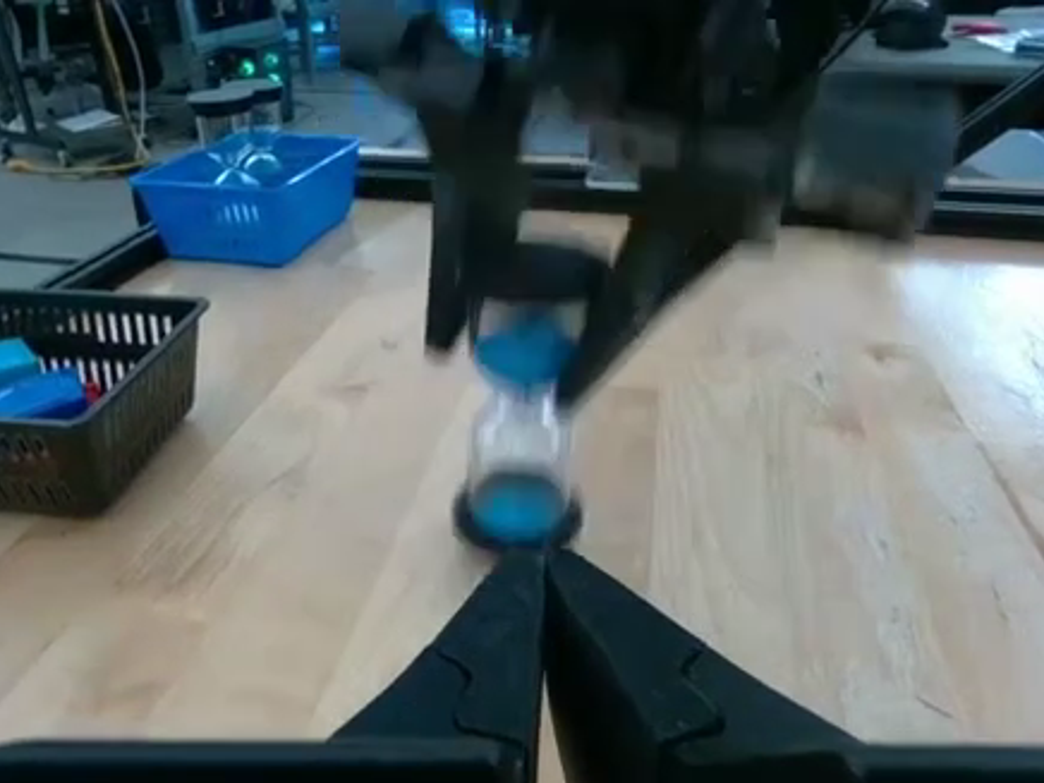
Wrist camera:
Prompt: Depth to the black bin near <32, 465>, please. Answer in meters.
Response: 0.282 meters

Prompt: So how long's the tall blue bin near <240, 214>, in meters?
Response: 0.153 meters

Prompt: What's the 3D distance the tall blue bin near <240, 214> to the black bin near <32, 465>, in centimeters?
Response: 27.6 centimeters

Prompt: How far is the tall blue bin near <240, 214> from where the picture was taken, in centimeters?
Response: 50.9 centimeters

